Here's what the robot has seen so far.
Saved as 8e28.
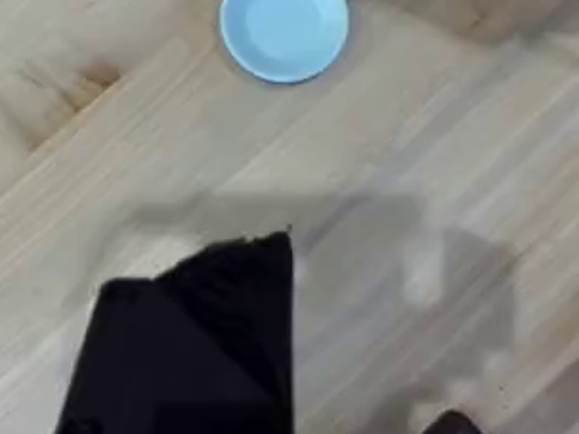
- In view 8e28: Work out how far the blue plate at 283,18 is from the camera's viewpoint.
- 43.2 cm
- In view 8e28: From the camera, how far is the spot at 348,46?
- 43.8 cm
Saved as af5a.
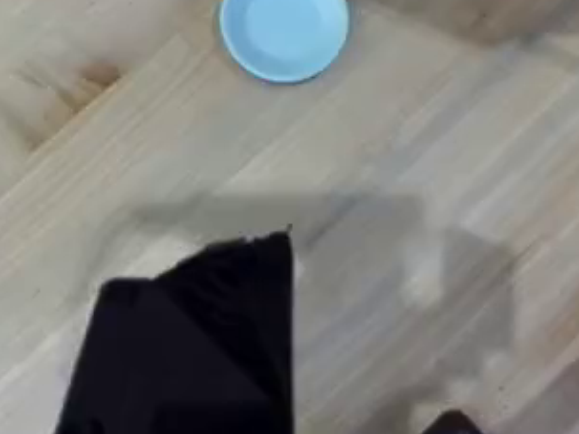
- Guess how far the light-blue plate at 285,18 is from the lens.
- 43.2 cm
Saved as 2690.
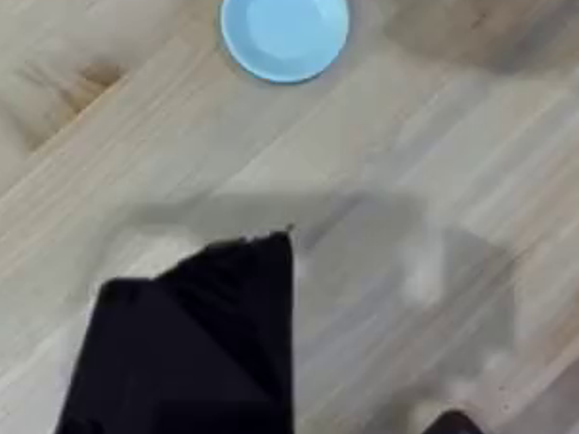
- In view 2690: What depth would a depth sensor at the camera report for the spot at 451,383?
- 43.4 cm
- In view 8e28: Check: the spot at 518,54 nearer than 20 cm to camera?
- nope
